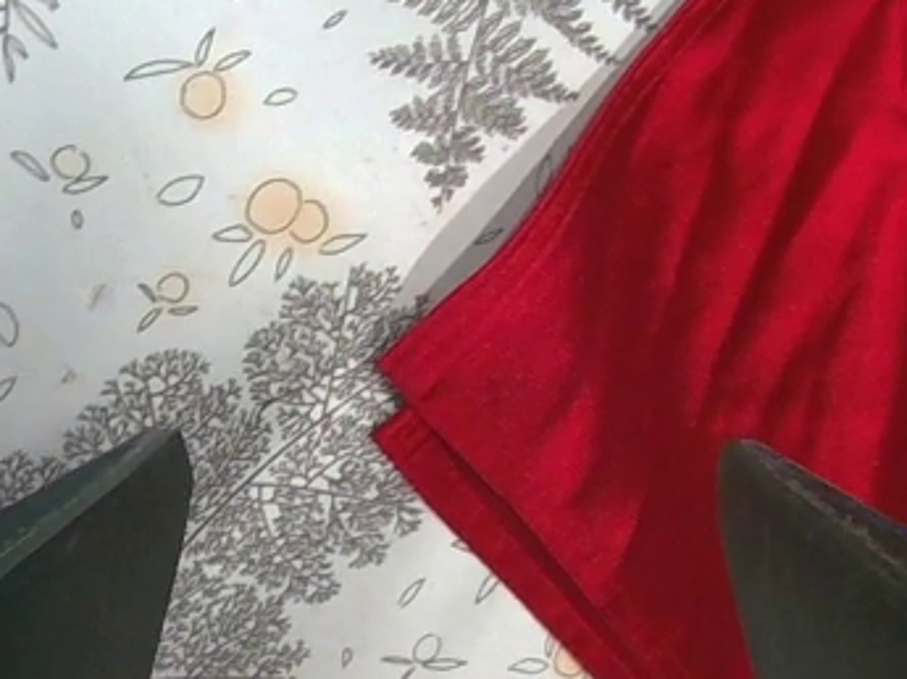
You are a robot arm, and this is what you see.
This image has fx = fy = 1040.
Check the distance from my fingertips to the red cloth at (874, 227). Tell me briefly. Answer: Approximately 16.8 cm.
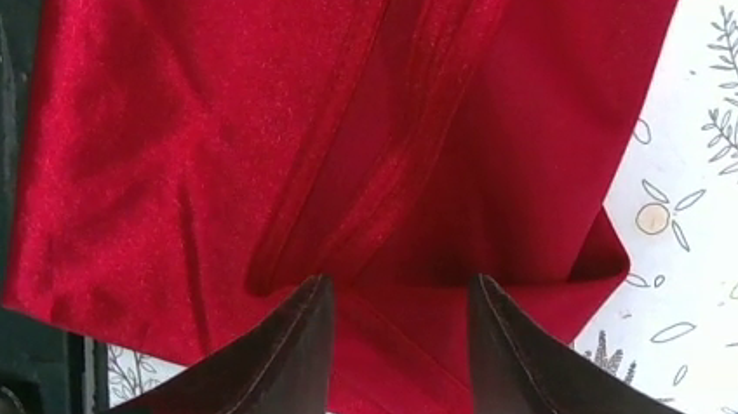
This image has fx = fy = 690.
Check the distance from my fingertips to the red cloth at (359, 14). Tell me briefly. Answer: Approximately 8.4 cm.
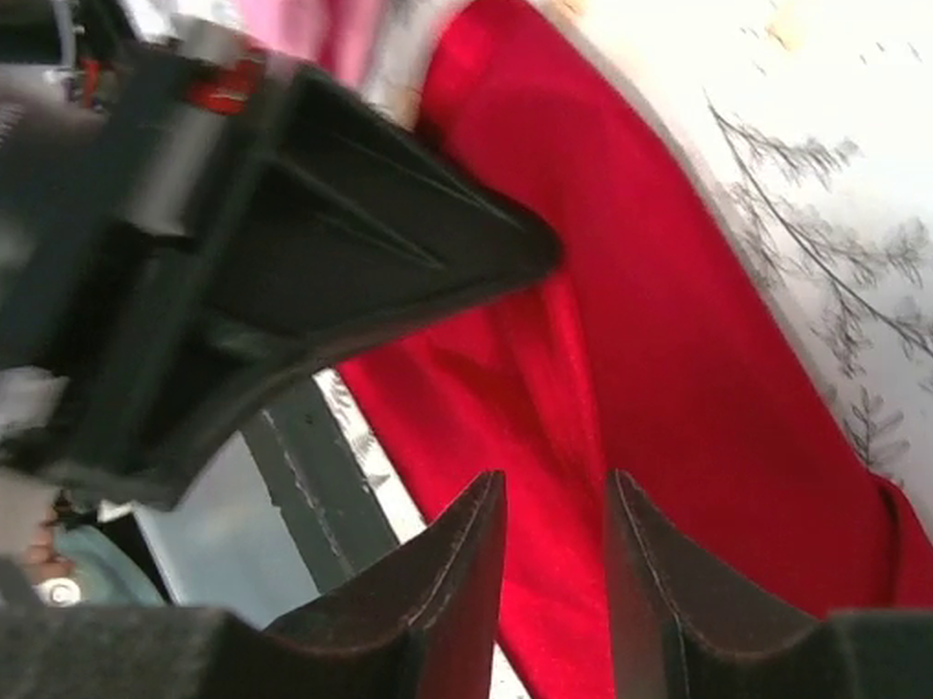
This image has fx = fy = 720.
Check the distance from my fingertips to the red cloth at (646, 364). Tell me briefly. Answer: Approximately 5.4 cm.
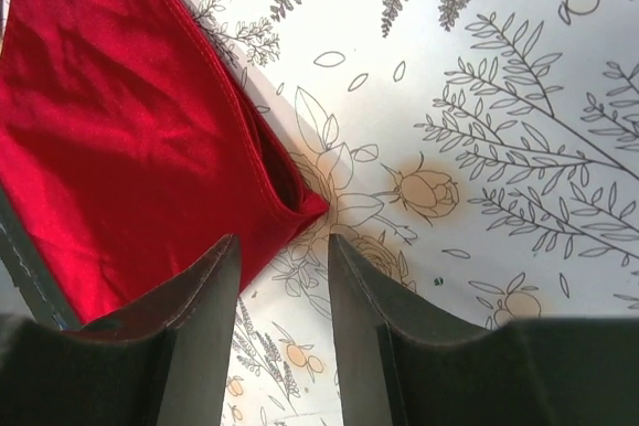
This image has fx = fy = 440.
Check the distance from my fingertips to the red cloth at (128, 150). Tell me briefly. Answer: Approximately 12.5 cm.
